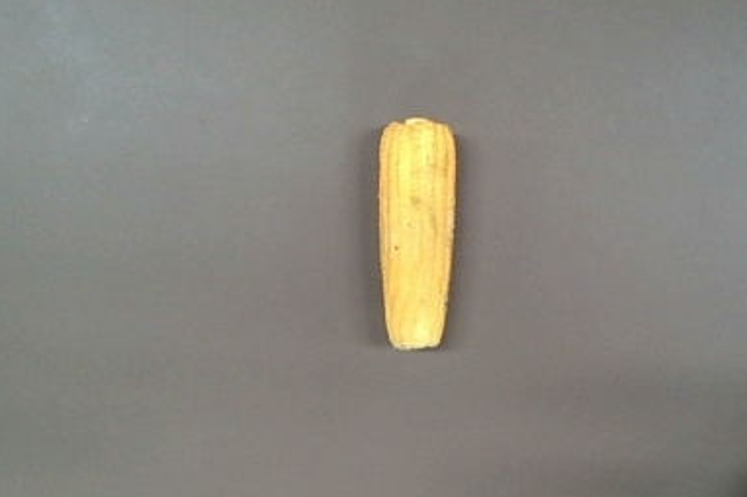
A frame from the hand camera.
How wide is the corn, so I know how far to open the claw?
5.0 cm
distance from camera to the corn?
50.2 cm
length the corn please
15.4 cm
